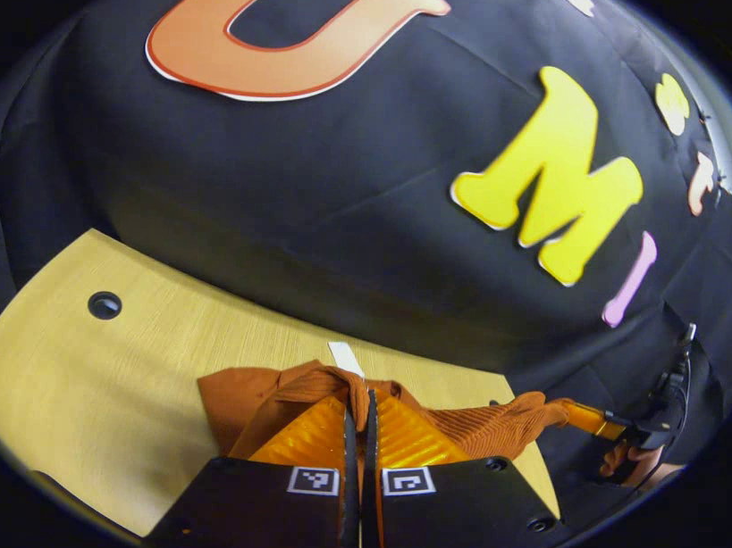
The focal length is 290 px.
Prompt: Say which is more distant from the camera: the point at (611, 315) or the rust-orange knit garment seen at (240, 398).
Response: The point at (611, 315).

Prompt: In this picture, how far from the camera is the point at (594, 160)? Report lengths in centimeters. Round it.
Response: About 33 centimeters.

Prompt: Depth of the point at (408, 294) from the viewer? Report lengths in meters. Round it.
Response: About 0.46 meters.

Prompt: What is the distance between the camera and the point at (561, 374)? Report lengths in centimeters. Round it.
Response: About 80 centimeters.

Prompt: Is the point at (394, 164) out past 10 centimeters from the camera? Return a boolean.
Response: True

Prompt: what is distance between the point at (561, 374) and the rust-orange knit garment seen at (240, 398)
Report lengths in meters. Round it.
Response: About 1.02 meters.

